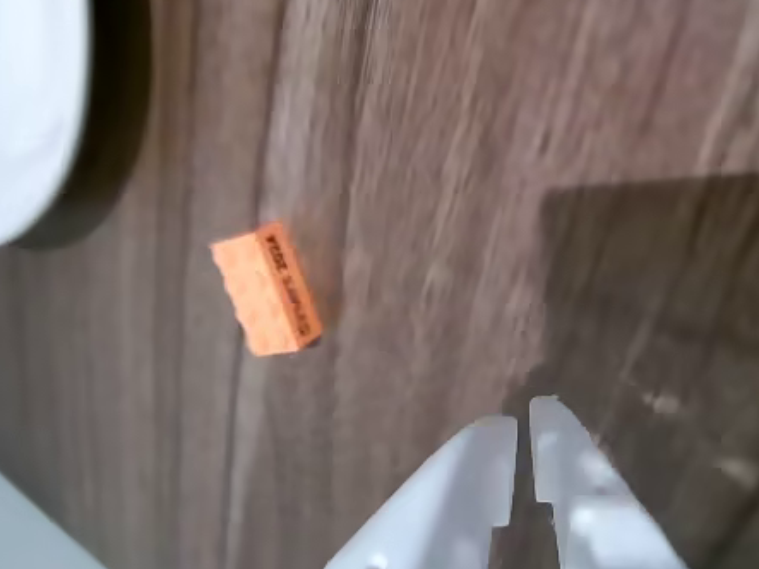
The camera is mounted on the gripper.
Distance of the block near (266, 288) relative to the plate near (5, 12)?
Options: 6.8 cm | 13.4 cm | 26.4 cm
13.4 cm
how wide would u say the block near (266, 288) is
2.2 cm
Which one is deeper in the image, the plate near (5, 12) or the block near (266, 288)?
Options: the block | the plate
the plate
